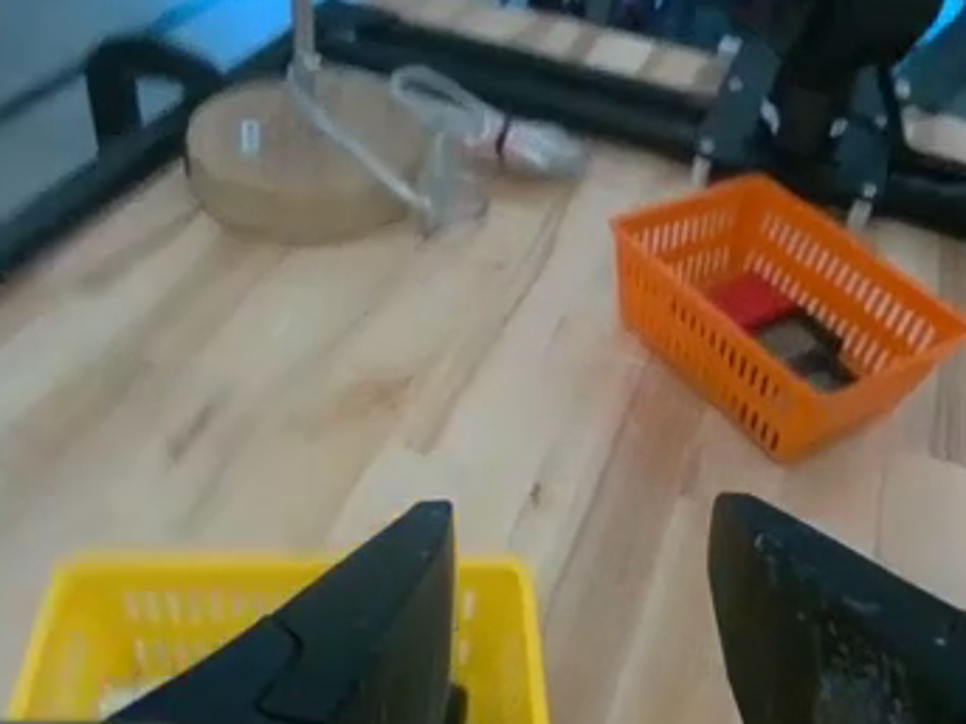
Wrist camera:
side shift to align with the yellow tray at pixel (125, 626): left: 14.3cm
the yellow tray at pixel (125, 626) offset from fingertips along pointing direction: 16.7cm
